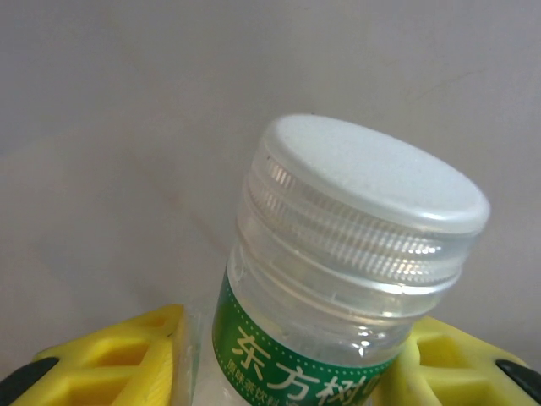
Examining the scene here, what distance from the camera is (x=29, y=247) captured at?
0.25 metres

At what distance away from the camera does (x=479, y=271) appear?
5.66 inches

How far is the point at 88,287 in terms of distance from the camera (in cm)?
25.7

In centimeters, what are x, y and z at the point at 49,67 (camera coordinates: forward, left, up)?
(15.5, 10.3, 6.4)

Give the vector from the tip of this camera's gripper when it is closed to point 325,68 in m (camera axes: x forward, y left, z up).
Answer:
(0.025, -0.019, 0.082)

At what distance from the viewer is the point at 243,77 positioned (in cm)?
12.9

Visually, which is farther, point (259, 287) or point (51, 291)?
point (51, 291)

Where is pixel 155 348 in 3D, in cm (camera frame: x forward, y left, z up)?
(6.7, 2.3, -3.0)

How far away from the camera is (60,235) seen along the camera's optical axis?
0.753 ft

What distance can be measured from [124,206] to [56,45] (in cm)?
8.6

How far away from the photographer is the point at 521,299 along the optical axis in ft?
0.48

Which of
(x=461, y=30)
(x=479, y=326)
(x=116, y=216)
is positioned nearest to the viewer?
(x=461, y=30)

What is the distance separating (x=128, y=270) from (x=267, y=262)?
195 mm

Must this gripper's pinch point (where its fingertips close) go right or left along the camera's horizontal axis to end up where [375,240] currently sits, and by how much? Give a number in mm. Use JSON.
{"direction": "right", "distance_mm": 16}

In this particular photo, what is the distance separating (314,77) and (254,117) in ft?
0.10

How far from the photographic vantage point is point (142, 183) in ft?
0.58

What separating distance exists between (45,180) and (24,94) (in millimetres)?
55

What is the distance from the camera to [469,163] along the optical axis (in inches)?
4.76

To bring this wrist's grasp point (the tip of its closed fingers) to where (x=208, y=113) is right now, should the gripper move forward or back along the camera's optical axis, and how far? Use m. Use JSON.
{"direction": "forward", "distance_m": 0.049}

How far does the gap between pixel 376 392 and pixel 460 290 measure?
0.338 ft

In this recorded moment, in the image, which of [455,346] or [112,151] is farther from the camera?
[112,151]

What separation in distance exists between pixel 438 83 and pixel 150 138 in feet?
0.41

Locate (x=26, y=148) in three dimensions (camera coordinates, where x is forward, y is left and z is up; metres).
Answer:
(0.191, 0.141, 0.032)

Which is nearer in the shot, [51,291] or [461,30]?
[461,30]

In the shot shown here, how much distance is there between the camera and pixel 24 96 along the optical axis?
0.555 feet

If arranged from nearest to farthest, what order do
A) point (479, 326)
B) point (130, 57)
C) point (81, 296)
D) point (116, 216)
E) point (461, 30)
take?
1. point (461, 30)
2. point (130, 57)
3. point (479, 326)
4. point (116, 216)
5. point (81, 296)

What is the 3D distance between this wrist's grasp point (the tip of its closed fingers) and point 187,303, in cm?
15.0
